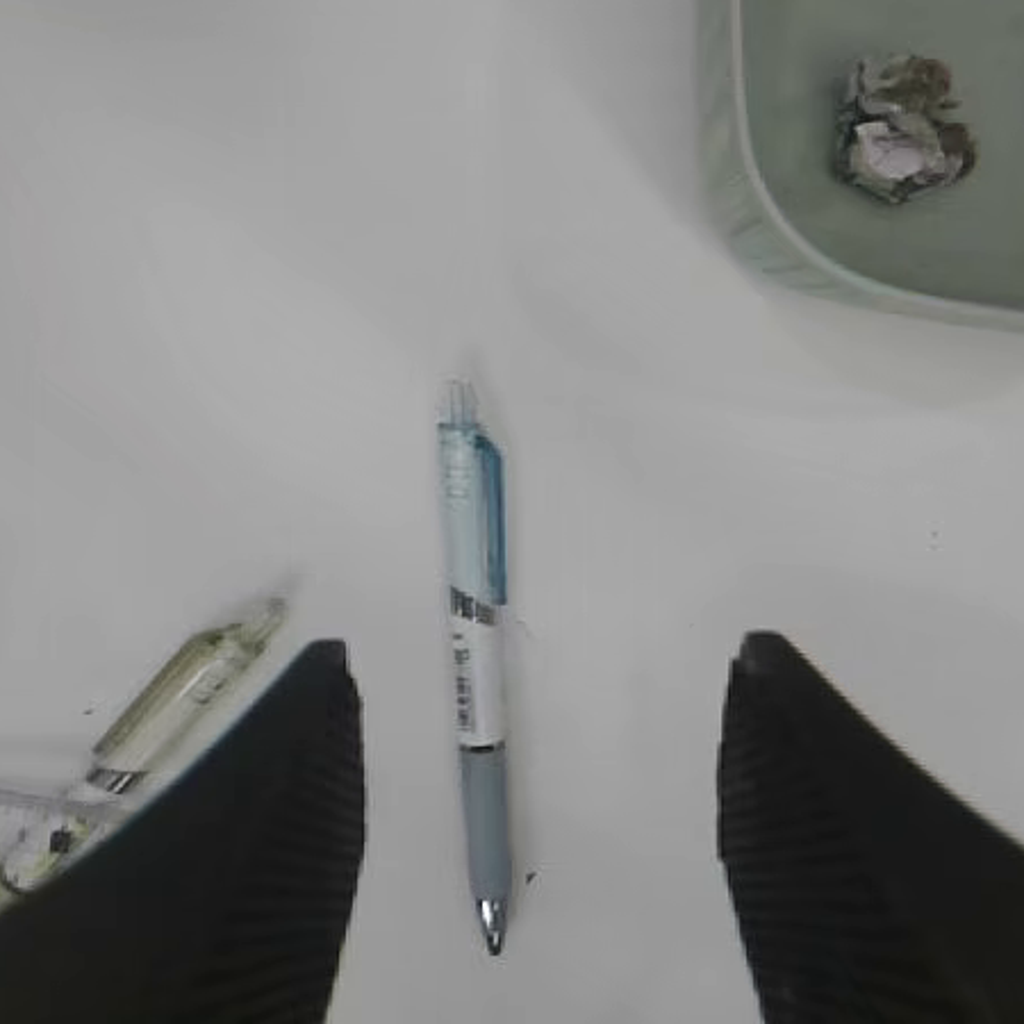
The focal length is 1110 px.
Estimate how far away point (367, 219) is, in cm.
29.2
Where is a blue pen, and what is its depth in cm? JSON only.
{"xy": [472, 649], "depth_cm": 28.7}
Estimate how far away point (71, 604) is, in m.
0.292
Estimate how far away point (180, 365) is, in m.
0.291
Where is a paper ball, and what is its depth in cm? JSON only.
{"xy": [902, 128], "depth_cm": 27.0}
